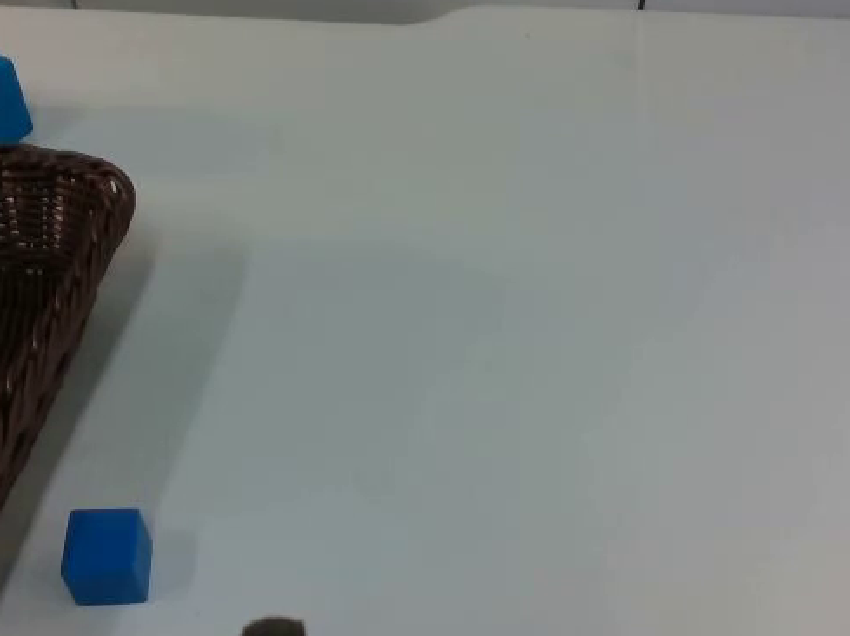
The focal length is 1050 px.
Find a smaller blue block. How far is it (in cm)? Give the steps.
Pixel: (105, 555)
Opposite edges: (106, 510), (106, 605)
Size in pixels = 605 - 510 = 95 px
Physical size ≈ 4.1 cm
Depth = focal length × physical size / size in pixels = 1050 × 4.1 / 95 = 45.3 cm
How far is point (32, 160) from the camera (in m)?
0.55
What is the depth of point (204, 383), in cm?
53.3
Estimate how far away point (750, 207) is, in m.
0.61
